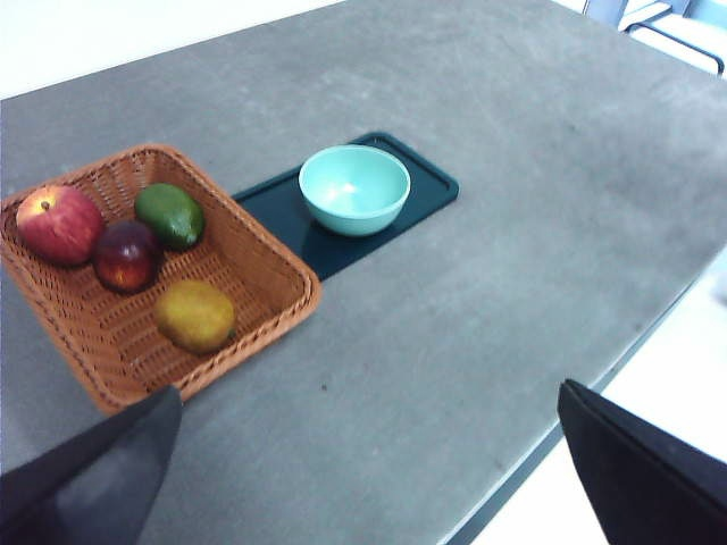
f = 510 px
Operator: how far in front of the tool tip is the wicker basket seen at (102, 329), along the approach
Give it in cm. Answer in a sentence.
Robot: The axial distance from the jaws to the wicker basket seen at (102, 329) is 31.3 centimeters.
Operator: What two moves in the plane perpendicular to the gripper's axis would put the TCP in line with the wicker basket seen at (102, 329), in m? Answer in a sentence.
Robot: The in-plane displacement from the gripper axis to the wicker basket seen at (102, 329) amounts to 0.243 meters left and 0.139 meters down.
